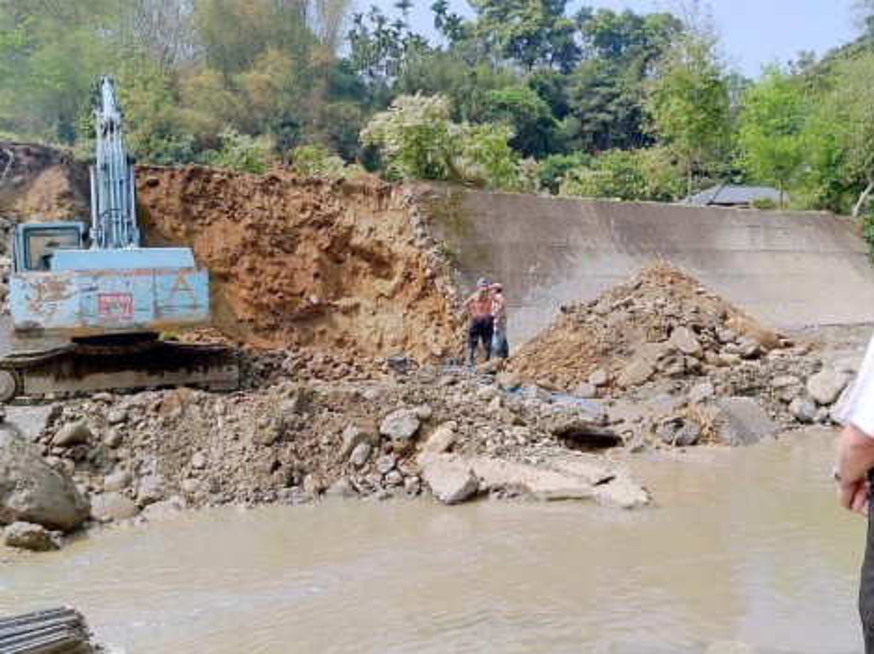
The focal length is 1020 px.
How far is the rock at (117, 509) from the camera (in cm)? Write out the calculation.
Endpoints: (90, 514), (139, 509)
Physical size ≈ 38.7 cm
Size in the image = √((139 − 90)² + (514 − 509)²) = 49 px
Distance from the camera = focal length × physical size ÷ size in the image = 1020 × 38.7 ÷ 49 = 805.6 cm
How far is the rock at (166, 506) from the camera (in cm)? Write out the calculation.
Endpoints: (142, 517), (186, 502)
Physical size ≈ 37.5 cm
Size in the image = √((186 − 142)² + (517 − 502)²) = 46 px
Distance from the camera = focal length × physical size ÷ size in the image = 1020 × 37.5 ÷ 46 = 831.5 cm
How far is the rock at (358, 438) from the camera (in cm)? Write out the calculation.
Endpoints: (341, 439), (378, 439)
Physical size ≈ 32.4 cm
Size in the image = 378 − 341 = 37 px
Distance from the camera = focal length × physical size ÷ size in the image = 1020 × 32.4 ÷ 37 = 893.2 cm
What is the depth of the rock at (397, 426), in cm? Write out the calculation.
Endpoints: (380, 423), (421, 423)
Physical size ≈ 37.0 cm
Size in the image = 421 − 380 = 41 px
Distance from the camera = focal length × physical size ÷ size in the image = 1020 × 37.0 ÷ 41 = 920.5 cm
